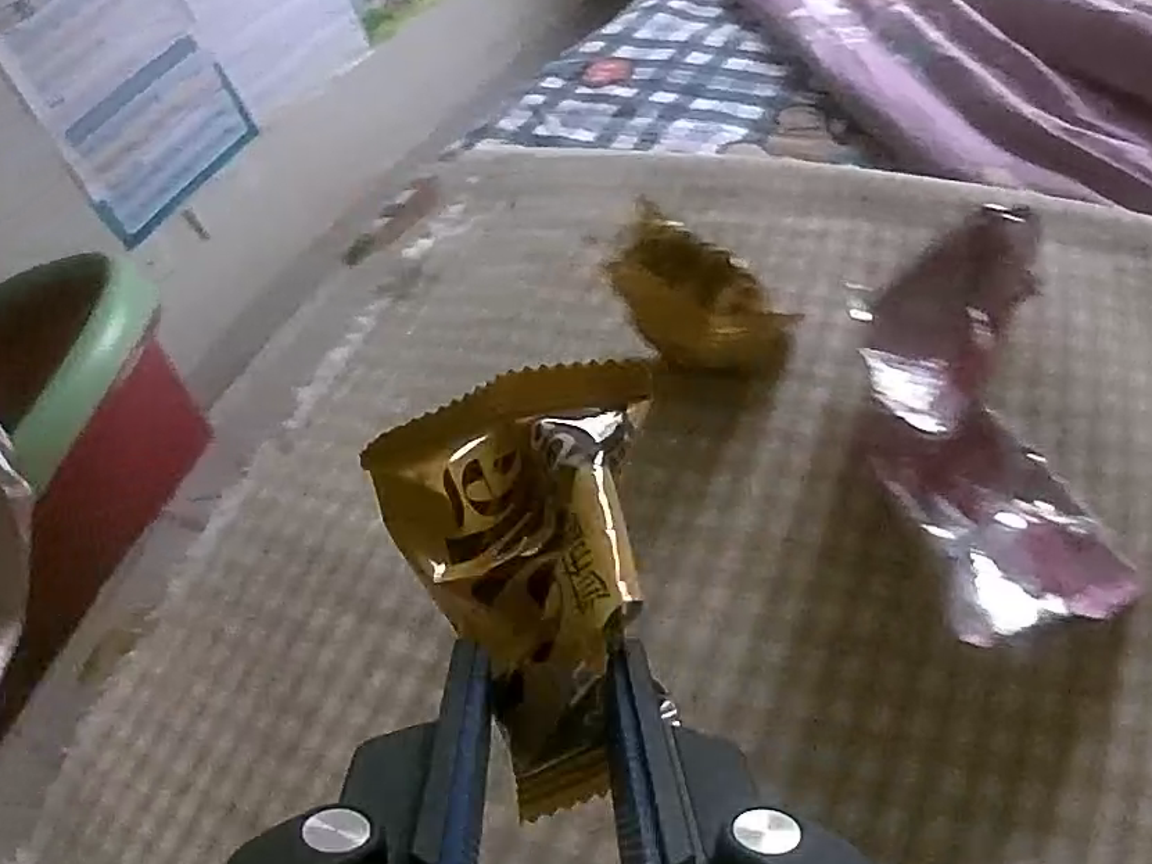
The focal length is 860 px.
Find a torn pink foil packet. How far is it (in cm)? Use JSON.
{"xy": [1026, 556], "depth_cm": 17.5}
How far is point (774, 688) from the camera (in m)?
0.20
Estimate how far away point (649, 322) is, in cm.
26.1
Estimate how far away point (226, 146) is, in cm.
160.0
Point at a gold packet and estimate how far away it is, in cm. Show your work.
Pixel: (703, 312)
Opposite edges: (661, 356), (729, 254)
Span in the image = √((729 - 661)² + (356 - 254)²) = 123 px
True span ≈ 3.8 cm
Depth = focal length × true span / span in the image = 860 × 3.8 / 123 = 26.6 cm
